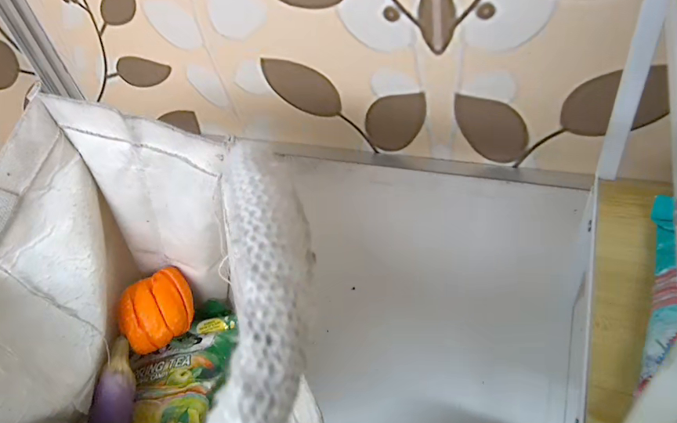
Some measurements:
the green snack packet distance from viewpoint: 399 mm
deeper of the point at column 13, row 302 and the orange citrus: the orange citrus
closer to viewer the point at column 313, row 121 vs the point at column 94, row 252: the point at column 94, row 252
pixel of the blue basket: not visible
